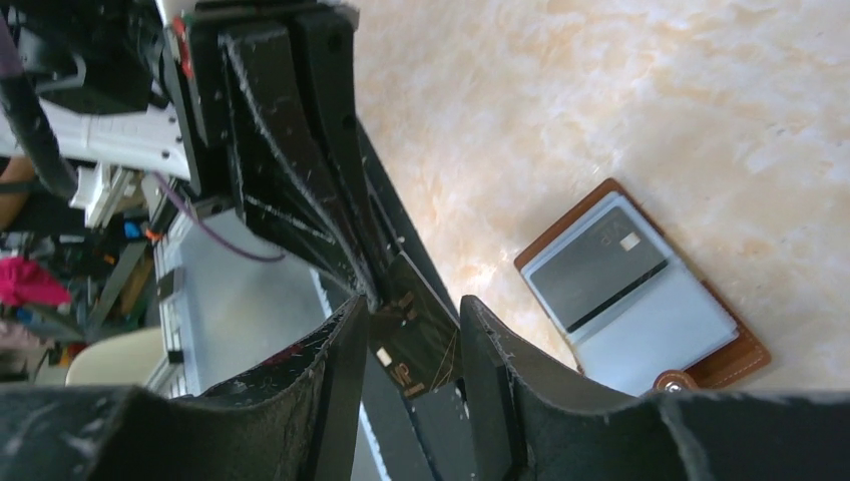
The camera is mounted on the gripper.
Query: how wide would u say the grey credit card at (609,261) is
Result: around 52 mm
Query: closer one? the grey credit card at (609,261) / the card holder at (742,356)
Result: the card holder
Query: The grey credit card at (609,261), length end to end?
Result: around 84 mm
